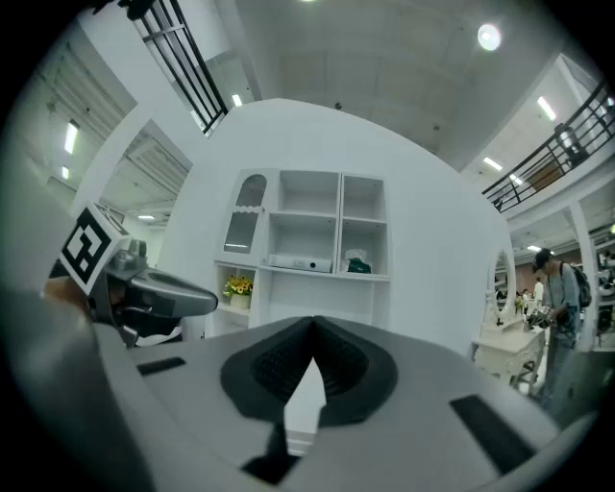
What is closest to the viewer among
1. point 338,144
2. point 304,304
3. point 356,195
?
point 304,304

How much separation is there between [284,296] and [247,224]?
518 mm

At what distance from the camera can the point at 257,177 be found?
883 millimetres

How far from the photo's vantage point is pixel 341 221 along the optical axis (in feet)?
2.543

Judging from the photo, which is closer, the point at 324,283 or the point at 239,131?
the point at 324,283

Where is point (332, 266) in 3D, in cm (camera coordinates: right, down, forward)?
(10.9, 11.3, 72.3)

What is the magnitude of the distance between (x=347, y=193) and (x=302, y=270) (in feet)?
2.208

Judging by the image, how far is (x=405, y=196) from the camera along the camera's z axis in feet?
3.413

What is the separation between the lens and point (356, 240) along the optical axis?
98.6 centimetres

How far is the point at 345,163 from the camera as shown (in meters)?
1.142

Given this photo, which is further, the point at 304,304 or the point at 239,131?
the point at 239,131

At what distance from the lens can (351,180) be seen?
885mm

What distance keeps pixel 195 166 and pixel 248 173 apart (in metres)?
1.154

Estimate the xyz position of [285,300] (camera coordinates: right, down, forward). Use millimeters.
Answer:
(-163, 371, 918)

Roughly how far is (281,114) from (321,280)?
1968 mm

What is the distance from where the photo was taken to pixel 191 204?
1196 mm

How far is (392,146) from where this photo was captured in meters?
1.202

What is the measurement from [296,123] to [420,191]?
1463mm

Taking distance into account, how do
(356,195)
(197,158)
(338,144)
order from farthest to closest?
(197,158), (338,144), (356,195)

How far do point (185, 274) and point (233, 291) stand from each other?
65.3cm

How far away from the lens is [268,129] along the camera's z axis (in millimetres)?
1359

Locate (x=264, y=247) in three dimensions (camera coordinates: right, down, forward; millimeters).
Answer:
(-256, 17, 790)
